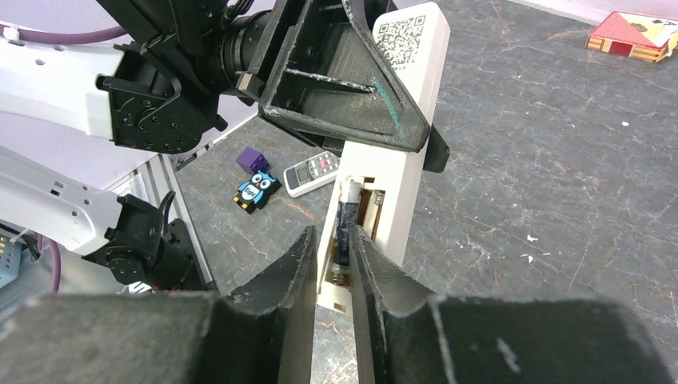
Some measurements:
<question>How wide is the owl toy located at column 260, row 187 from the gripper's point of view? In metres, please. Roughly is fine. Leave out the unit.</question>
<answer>0.07</answer>
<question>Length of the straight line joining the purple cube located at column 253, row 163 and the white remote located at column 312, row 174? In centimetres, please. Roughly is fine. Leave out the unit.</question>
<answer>11</answer>
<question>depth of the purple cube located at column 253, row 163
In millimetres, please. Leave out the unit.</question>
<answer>563</answer>
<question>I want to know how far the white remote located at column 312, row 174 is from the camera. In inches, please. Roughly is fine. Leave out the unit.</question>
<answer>21</answer>
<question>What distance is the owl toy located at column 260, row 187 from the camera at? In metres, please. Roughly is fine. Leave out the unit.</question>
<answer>0.54</answer>
